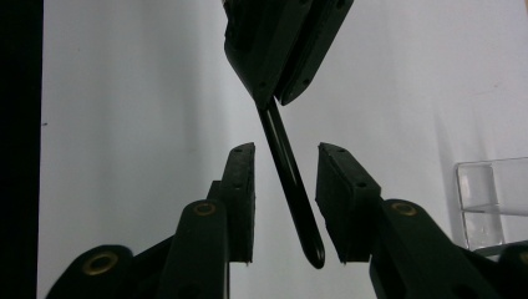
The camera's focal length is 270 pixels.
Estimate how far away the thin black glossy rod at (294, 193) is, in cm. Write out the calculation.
Real size ≈ 5.6 cm
Opposite edges: (267, 108), (319, 268)
Size in the image = √((319 − 267)² + (268 − 108)²) = 168 px
Depth = focal length × real size ÷ size in the image = 270 × 5.6 ÷ 168 = 9.0 cm
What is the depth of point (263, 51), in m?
0.08
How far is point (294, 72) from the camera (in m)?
0.09
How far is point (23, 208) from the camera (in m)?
0.13
